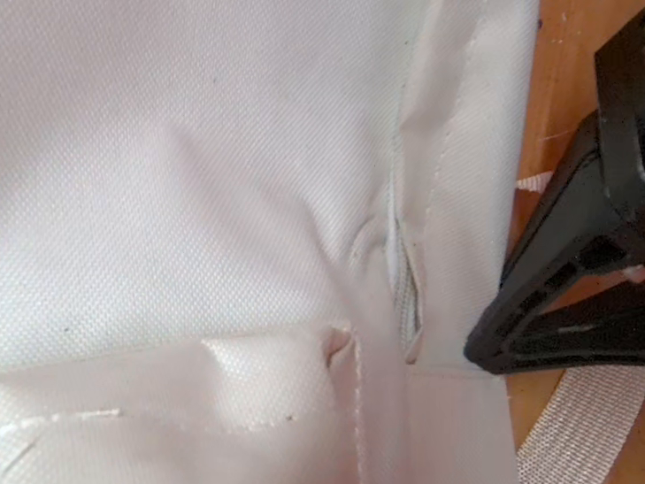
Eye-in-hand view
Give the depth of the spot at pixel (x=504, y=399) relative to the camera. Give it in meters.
0.230m

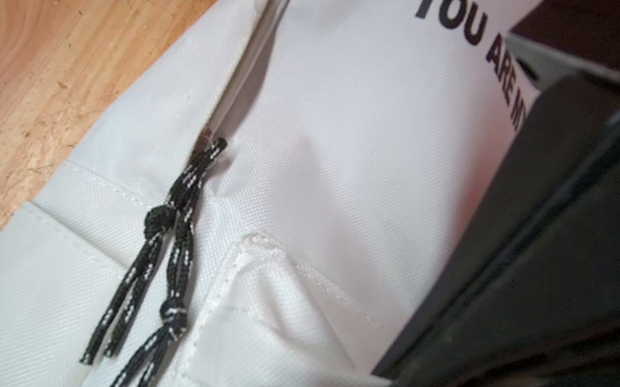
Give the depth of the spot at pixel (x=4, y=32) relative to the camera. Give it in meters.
0.167m

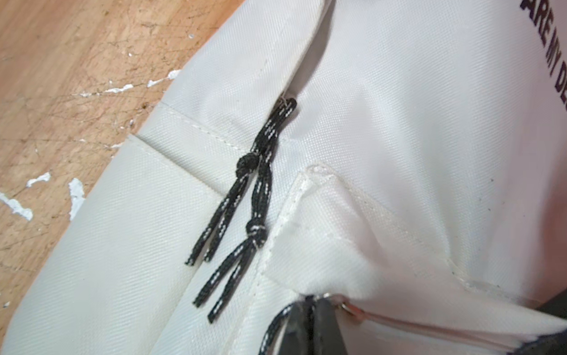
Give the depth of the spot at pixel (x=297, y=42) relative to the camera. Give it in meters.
0.145m

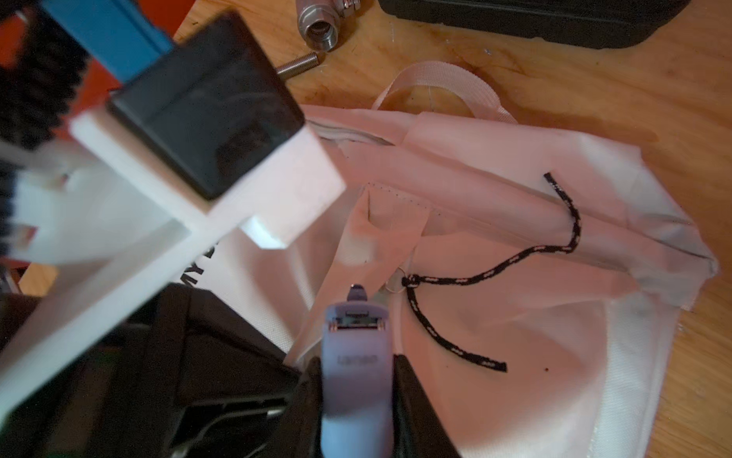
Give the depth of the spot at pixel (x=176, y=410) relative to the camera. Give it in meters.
0.069m

